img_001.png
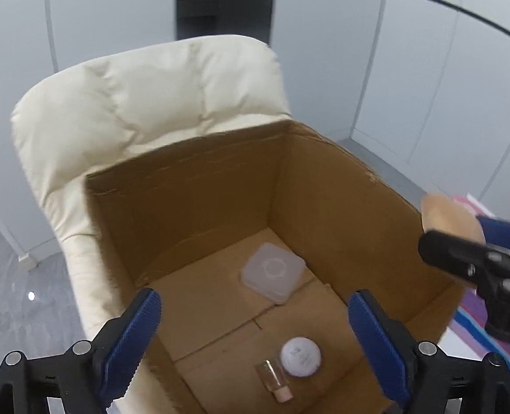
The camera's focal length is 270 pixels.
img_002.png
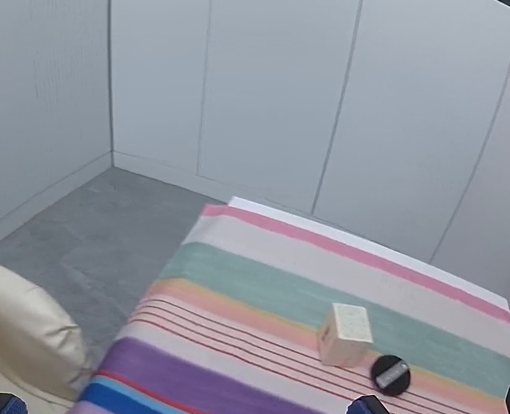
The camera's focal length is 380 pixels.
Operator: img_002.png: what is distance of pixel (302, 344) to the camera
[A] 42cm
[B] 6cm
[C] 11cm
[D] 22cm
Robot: [A]
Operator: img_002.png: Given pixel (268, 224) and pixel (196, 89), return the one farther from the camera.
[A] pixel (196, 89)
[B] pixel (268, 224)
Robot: [A]
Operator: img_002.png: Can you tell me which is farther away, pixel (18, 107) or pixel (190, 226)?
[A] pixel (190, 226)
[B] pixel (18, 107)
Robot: [A]
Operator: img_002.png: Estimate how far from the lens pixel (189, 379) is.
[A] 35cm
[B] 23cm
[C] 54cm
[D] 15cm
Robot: [A]
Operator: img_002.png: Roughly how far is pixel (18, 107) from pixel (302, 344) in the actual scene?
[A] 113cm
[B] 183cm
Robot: [A]
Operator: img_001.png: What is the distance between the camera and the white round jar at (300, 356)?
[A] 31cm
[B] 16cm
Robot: [A]
